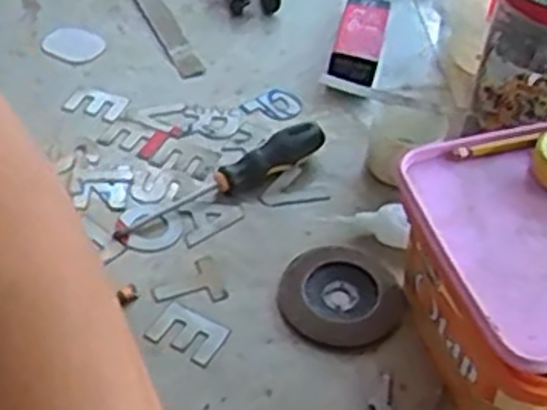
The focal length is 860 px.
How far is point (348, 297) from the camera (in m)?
0.662
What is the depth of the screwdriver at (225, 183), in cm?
73.2
